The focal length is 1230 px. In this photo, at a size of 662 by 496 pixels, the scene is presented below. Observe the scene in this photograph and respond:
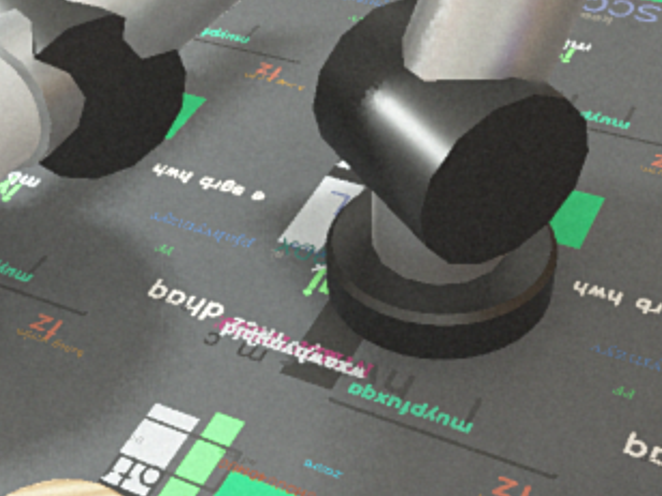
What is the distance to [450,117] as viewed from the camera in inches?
23.26

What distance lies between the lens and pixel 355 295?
676 millimetres

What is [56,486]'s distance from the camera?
0.47m

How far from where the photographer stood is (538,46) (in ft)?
1.96

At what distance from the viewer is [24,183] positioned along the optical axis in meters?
0.81

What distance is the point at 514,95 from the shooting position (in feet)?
1.94

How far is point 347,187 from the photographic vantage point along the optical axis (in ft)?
2.61

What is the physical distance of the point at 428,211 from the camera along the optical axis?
0.60m
